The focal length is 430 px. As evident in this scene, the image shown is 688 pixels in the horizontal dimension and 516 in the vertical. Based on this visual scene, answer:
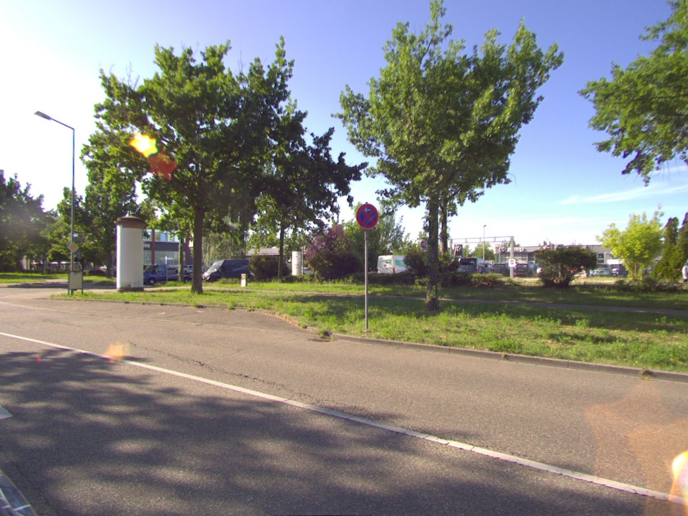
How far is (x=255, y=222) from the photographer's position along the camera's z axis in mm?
17664

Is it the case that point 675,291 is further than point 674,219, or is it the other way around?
point 674,219

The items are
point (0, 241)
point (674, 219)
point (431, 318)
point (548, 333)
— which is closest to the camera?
point (548, 333)

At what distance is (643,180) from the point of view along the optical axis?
67.8ft

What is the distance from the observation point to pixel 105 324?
11984 millimetres

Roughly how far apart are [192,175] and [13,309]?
29.2ft

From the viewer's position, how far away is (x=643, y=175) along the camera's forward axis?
20.8 m

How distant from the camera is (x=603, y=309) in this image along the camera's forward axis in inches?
495

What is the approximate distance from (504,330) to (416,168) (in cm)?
512

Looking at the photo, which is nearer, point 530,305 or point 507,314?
point 507,314

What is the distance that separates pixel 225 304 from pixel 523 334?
11.1m

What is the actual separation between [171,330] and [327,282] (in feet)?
54.5

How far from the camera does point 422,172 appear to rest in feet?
40.7

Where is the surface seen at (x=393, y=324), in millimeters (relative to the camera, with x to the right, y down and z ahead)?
(1206, 1585, 10636)

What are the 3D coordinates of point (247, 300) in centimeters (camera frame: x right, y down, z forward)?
(-395, 169, 1749)

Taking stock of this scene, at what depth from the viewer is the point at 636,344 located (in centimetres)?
804

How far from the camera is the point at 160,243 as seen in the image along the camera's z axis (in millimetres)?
69045

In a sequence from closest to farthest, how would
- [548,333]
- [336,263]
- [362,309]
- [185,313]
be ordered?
1. [548,333]
2. [362,309]
3. [185,313]
4. [336,263]

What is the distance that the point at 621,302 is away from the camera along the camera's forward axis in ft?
49.2

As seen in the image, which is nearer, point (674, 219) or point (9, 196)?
point (674, 219)

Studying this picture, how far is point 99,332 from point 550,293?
16482 mm

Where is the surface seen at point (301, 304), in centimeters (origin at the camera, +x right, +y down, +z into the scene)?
(-163, 171, 1628)

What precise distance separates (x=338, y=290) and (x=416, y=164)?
37.6 ft
